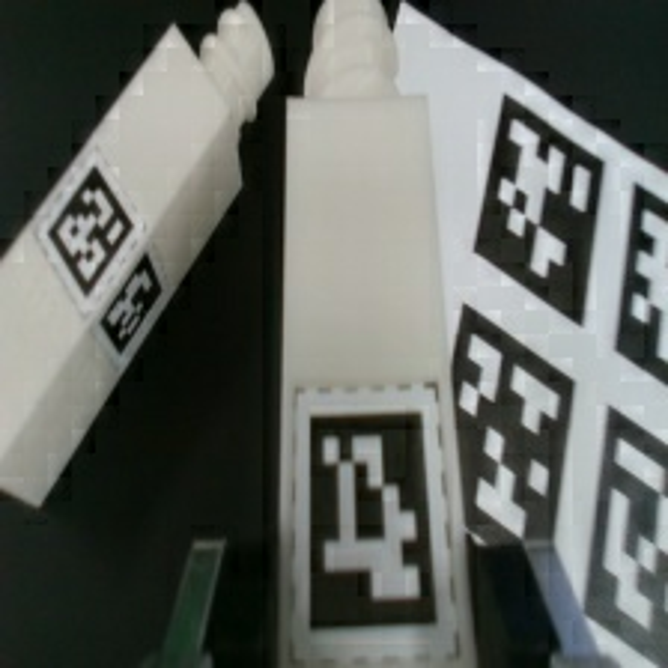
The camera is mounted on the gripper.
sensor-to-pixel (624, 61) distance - 8.6 inches
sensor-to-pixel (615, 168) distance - 8.1 inches
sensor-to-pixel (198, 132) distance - 6.3 inches
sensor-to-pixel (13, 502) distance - 6.4 inches
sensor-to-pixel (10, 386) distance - 5.5 inches
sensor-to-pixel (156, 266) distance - 6.5 inches
